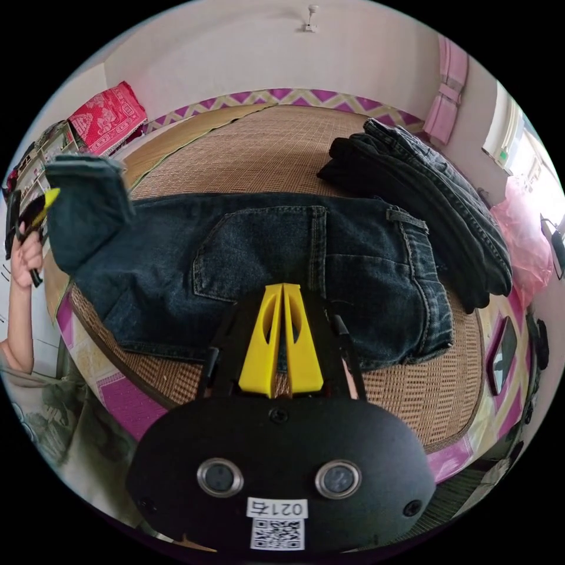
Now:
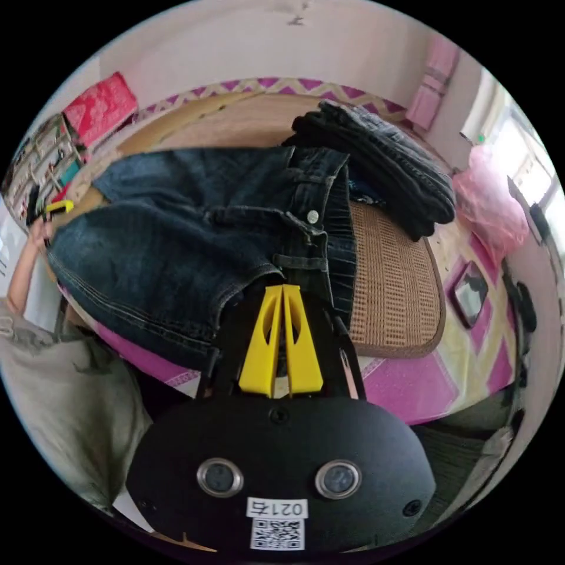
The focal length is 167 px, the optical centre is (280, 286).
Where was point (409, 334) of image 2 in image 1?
[450, 426]
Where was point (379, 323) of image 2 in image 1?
[428, 427]
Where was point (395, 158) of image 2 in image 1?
[463, 213]
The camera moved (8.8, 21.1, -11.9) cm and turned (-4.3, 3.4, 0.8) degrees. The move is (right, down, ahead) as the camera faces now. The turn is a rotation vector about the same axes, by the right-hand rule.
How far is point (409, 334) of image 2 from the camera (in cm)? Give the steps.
In image 1: (450, 426)
Lens distortion: too large to triangulate
Estimated depth ≈ 35.3 cm
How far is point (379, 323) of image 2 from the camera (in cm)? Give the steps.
In image 1: (428, 427)
Lens distortion: too large to triangulate
Estimated depth ≈ 36.5 cm
